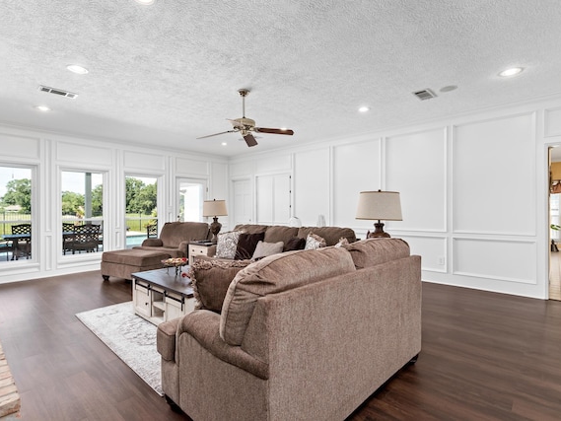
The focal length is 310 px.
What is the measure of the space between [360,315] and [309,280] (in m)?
0.45

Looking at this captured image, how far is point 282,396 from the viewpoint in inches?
51.8

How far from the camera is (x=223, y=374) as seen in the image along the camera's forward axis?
1.45 metres

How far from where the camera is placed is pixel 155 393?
1996 mm

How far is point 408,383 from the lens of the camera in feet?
6.99

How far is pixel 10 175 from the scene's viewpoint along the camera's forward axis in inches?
206

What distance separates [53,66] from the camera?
9.98 feet

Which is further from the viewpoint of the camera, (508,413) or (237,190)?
(237,190)

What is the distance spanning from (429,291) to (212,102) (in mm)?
4014

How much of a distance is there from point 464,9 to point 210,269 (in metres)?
2.52

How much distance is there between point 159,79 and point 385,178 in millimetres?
3953

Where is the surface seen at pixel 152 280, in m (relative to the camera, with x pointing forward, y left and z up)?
(3.22, 1.34, -0.73)

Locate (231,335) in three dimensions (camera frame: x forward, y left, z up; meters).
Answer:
(1.37, 0.22, -0.55)

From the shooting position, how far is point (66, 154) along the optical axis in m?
5.67

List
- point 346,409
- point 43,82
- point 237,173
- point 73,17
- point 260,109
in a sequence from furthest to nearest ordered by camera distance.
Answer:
point 237,173
point 260,109
point 43,82
point 73,17
point 346,409

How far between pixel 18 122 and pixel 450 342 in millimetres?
6678

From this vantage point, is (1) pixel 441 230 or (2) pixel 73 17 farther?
(1) pixel 441 230

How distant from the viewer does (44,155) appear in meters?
5.41

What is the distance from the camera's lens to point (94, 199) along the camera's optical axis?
615cm

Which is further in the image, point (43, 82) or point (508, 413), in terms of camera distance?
point (43, 82)

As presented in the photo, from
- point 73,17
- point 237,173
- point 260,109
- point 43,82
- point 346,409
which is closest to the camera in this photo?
point 346,409

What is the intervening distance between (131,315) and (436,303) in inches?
143

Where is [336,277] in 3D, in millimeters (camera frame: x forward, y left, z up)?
(1649, -295, -353)
